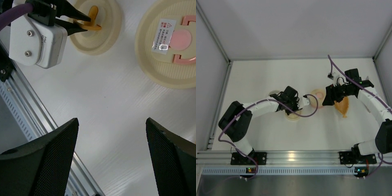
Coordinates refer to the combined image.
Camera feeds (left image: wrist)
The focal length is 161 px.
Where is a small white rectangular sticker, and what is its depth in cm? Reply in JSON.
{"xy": [163, 36], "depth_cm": 19.1}
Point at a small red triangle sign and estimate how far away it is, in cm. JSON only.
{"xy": [168, 25], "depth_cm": 18.8}
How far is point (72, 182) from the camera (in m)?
0.396
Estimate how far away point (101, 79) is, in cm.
32.1
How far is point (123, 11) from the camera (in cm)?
28.3
